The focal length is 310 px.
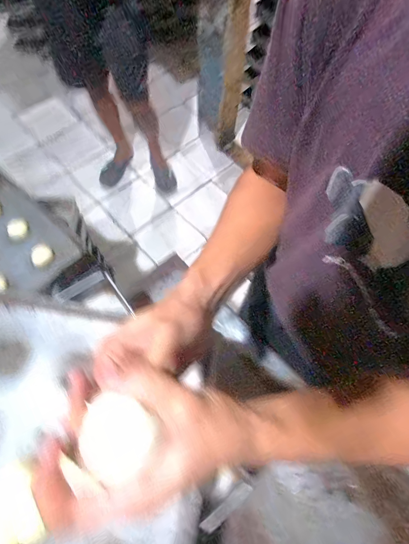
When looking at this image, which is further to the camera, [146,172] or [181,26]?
[146,172]

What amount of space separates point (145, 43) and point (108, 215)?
78.1cm

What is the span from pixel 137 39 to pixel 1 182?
29.73 inches

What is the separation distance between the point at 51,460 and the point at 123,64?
1467 millimetres

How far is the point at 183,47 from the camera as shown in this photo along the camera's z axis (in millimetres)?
1370

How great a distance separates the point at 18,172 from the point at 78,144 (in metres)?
0.35

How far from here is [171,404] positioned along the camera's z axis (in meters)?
0.19

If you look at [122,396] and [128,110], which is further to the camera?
[128,110]

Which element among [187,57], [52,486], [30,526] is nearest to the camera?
[52,486]

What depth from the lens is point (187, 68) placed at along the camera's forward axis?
1.45 m

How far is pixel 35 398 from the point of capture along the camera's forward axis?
1.662 ft

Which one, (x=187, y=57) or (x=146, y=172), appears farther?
(x=146, y=172)

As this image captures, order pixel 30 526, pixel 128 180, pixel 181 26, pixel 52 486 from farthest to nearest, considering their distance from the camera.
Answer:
pixel 128 180 → pixel 181 26 → pixel 30 526 → pixel 52 486

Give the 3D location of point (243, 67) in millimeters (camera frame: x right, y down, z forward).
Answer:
(204, -1058, 1639)

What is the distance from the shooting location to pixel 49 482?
0.18 metres

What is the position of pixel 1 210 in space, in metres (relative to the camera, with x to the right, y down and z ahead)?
(-0.608, -0.182, 0.942)

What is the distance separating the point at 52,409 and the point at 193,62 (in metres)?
1.53

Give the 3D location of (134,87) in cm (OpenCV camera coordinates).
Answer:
(-31.5, -83.0, 143.4)

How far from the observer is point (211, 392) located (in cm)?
21.2

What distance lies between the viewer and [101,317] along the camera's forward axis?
0.57m

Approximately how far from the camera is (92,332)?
21.72 inches

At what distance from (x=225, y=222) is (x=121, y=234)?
52.28 inches

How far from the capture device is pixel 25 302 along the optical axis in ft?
1.75
